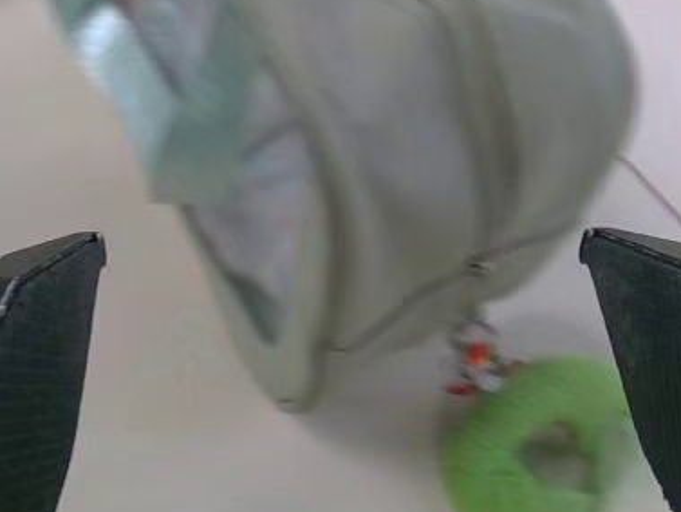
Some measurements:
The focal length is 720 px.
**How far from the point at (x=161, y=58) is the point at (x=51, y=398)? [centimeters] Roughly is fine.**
15 centimeters

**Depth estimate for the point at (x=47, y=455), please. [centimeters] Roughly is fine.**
8 centimeters

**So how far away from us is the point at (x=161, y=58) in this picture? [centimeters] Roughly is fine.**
20 centimeters

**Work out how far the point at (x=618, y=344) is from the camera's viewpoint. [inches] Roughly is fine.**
4 inches

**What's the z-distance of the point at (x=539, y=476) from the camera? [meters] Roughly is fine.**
0.23 meters

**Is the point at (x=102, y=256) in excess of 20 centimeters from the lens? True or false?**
false

